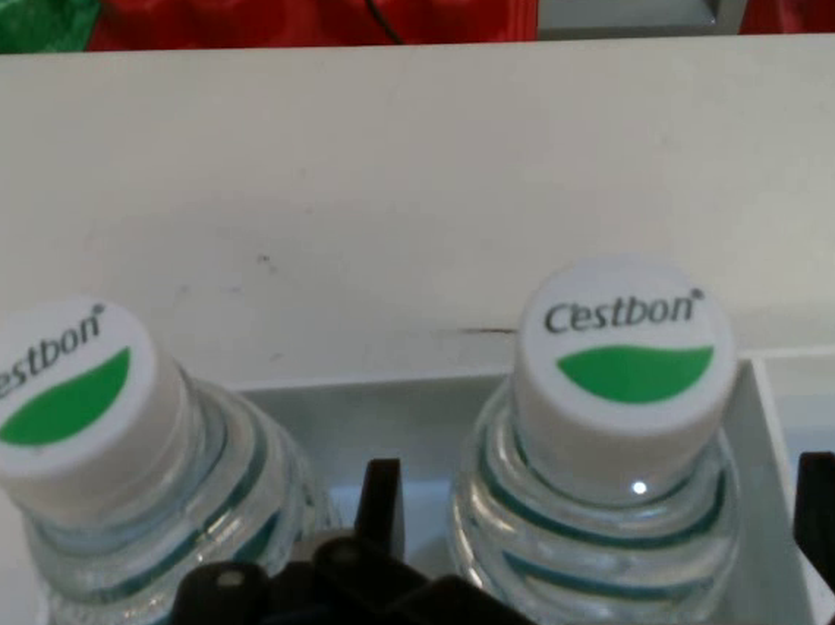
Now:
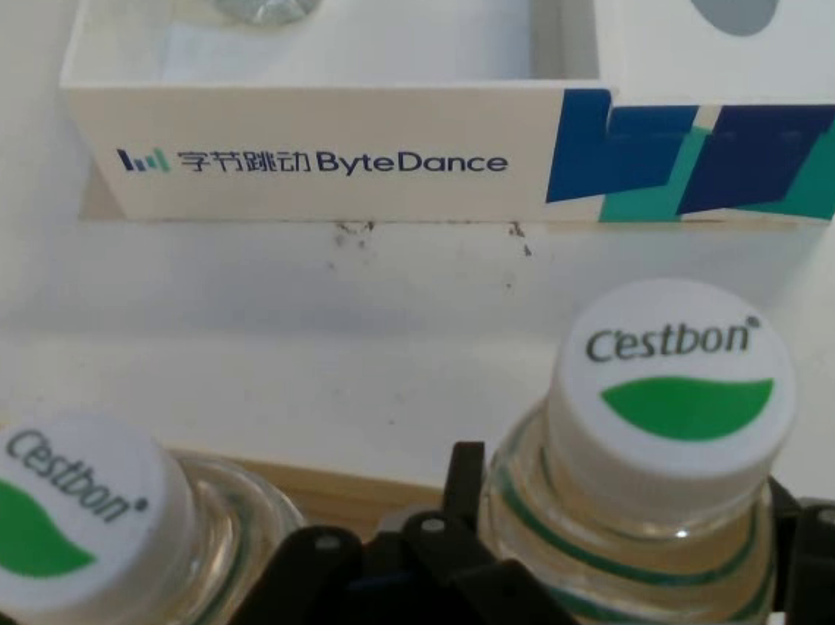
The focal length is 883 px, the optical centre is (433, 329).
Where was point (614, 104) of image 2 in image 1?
out of view
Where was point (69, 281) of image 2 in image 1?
out of view
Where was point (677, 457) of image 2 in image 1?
moved
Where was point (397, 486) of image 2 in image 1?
out of view
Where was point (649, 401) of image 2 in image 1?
moved
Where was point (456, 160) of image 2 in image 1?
out of view
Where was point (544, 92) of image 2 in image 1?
out of view
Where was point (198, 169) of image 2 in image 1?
out of view
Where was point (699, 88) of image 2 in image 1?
out of view
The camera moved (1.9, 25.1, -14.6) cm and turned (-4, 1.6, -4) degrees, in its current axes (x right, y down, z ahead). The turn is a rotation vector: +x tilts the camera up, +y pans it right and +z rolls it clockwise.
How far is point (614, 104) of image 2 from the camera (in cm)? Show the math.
Match in image 1: out of view, so can't triangulate
Depth ≈ 31.2 cm
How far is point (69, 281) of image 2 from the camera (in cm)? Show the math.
Match in image 1: out of view, so can't triangulate
Depth ≈ 36.8 cm
